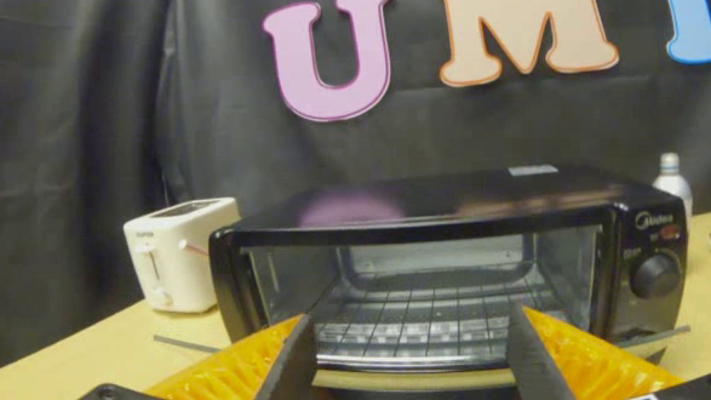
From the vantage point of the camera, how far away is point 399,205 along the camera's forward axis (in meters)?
0.295

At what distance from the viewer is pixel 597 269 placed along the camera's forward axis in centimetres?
21.7

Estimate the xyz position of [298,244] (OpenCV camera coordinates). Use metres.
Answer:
(-0.038, 0.034, 0.261)

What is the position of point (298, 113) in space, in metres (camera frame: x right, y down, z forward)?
(-0.123, -0.204, 0.808)

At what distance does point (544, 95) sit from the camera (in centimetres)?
62.4

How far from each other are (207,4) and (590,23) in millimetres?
884

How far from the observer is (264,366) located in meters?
0.114

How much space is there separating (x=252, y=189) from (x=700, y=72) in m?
1.002

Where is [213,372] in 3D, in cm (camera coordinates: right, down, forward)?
(-4.5, 6.1, 10.6)

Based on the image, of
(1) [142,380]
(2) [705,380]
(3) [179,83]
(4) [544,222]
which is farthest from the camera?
(3) [179,83]

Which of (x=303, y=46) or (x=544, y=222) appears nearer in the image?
(x=544, y=222)

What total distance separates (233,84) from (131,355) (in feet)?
2.253

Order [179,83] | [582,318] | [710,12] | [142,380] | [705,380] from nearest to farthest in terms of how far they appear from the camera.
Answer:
[705,380] < [582,318] < [142,380] < [710,12] < [179,83]

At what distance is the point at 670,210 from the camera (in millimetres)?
192

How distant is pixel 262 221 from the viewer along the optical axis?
0.298 m

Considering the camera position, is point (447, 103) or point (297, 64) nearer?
point (447, 103)

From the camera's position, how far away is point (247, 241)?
0.270m

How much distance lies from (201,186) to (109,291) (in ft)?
1.241

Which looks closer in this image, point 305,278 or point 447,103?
point 305,278

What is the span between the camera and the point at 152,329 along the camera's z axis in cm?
49.8

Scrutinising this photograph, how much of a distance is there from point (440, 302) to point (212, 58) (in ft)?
2.644

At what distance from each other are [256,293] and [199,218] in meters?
0.362

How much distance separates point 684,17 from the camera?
1.585 feet
